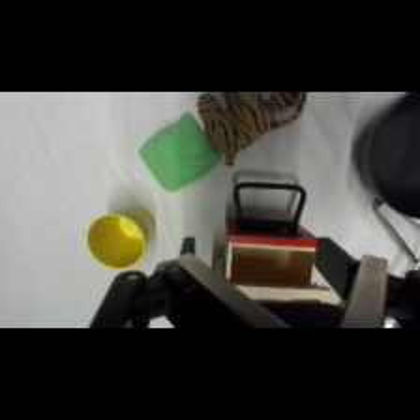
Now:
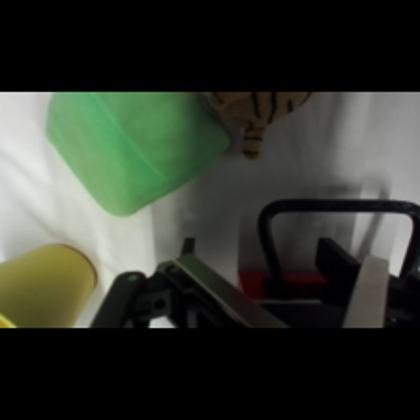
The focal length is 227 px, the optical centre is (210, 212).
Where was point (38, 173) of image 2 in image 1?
[131, 170]
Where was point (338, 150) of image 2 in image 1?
[271, 163]
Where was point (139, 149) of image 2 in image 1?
[183, 161]
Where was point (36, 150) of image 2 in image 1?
[131, 159]
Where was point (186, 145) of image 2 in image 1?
[202, 159]
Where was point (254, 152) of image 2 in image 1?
[231, 163]
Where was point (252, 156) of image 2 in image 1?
[230, 165]
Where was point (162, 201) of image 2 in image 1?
[188, 185]
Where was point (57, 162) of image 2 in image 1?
[140, 165]
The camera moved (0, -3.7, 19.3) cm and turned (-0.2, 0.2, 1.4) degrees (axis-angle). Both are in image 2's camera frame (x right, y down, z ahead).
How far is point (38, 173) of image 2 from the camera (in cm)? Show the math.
Same point in image 1: (131, 170)
Lens distortion: small
With the camera's turn undone = (131, 170) rotated by (0.2, -0.2, -1.4) degrees = (129, 171)
Shift in x = 129 - 38 = 91 px
Pixels from centre = 129 - 210 = -81 px
Depth = (focal length × move right - pixels from centre × move ahead) / shift = (227 × 0 - (-81) × 19.3) / 91 = (0 - (-1563.3)) / 91 = 1563.3 / 91 = 17.2 cm
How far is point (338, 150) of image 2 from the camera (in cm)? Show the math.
Same point in image 1: (271, 163)
Lens distortion: small
With the camera's turn undone = (271, 163) rotated by (0.2, -0.2, -1.4) degrees = (269, 161)
Shift in x = 269 - 338 = -69 px
Pixels from centre = 269 - 210 = 59 px
Depth = (focal length × move right - pixels from centre × move ahead) / shift = (227 × 0 - 59 × 19.3) / (-69) = (0 - 1138.7) / (-69) = -1138.7 / (-69) = 16.5 cm
